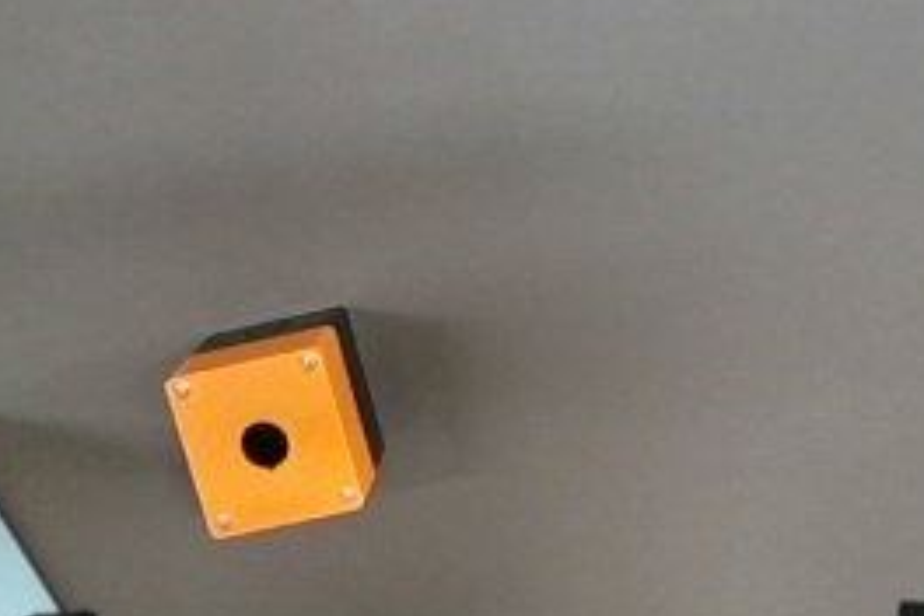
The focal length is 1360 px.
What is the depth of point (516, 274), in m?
0.64
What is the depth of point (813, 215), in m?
0.64
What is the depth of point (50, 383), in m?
0.66
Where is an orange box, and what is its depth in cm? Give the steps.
Location: (274, 411)
Edge pixels: (187, 448), (370, 402)
Size in the image = √((370 - 187)² + (448 - 402)²) = 189 px
Real size ≈ 8.2 cm
Distance = focal length · real size / size in the image = 1360 · 8.2 / 189 = 59.0 cm
